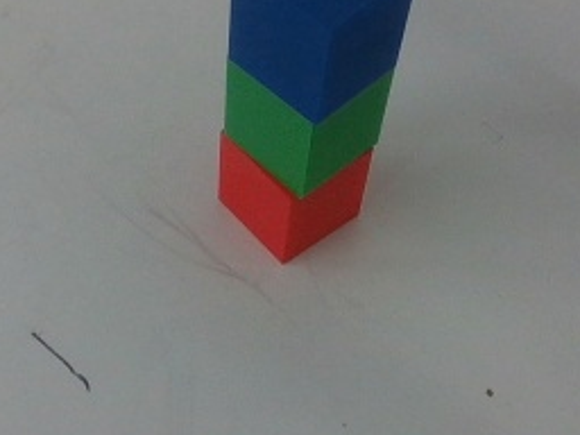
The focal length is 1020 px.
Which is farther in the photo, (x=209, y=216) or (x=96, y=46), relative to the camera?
(x=96, y=46)

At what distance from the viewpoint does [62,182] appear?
50.0 centimetres

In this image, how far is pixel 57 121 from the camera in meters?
0.523

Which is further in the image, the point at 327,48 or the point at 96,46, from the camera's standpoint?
the point at 96,46

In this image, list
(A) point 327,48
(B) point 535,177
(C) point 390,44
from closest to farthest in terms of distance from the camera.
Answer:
(A) point 327,48
(C) point 390,44
(B) point 535,177

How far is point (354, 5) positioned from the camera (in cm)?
36.8

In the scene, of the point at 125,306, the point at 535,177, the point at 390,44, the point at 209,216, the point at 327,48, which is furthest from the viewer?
the point at 535,177

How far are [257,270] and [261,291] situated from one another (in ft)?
0.038

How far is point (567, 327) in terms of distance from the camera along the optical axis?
0.480m

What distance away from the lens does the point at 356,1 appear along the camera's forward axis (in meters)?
0.369

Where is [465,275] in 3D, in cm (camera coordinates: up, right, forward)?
(-2.8, 8.4, 49.1)

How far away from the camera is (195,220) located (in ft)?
1.620

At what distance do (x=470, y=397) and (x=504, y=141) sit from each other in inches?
6.17

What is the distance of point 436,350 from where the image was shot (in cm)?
46.4

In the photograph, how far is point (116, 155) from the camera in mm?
513

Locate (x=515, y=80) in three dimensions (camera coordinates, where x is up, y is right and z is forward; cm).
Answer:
(7.6, 12.5, 57.5)

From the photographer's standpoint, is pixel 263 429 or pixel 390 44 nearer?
pixel 390 44

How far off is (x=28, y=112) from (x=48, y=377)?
15.4cm

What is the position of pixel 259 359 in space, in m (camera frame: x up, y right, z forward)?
(-0.063, -0.014, 0.452)

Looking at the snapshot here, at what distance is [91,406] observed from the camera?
43.0cm

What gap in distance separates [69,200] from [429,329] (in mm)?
183

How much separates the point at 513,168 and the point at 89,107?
22.2cm

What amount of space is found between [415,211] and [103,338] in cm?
16.8
